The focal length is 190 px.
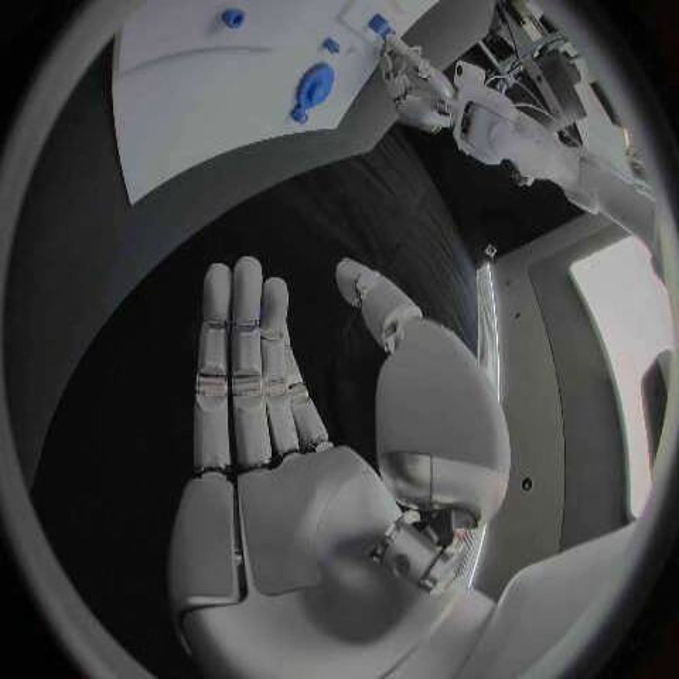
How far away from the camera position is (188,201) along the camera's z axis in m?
0.18

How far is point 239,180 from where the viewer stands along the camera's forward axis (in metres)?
0.24

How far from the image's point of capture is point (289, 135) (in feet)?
0.79

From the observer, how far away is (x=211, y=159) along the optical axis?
0.16 m

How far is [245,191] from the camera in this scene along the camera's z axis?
0.915 feet

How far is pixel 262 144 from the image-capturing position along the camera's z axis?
0.708 ft

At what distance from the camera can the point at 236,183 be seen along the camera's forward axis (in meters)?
0.24
